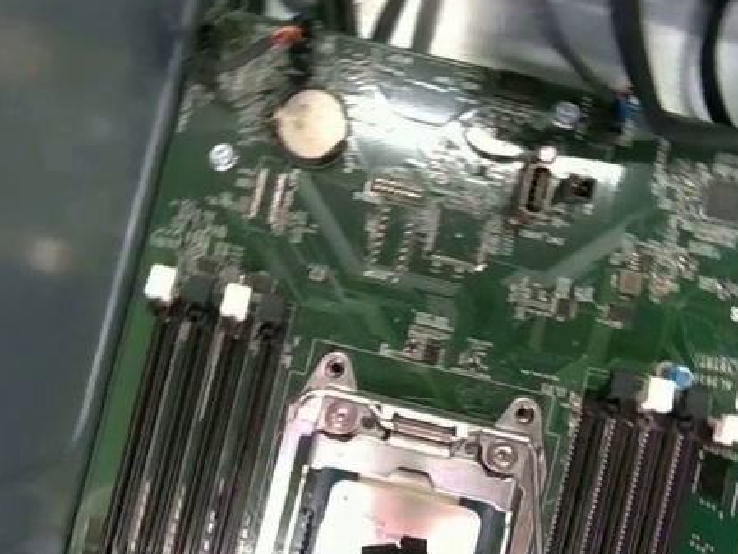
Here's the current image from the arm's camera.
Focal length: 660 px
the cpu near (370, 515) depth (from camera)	17.6cm
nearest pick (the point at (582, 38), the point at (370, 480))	The point at (370, 480)
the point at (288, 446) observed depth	18.2cm
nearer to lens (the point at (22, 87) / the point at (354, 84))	The point at (22, 87)
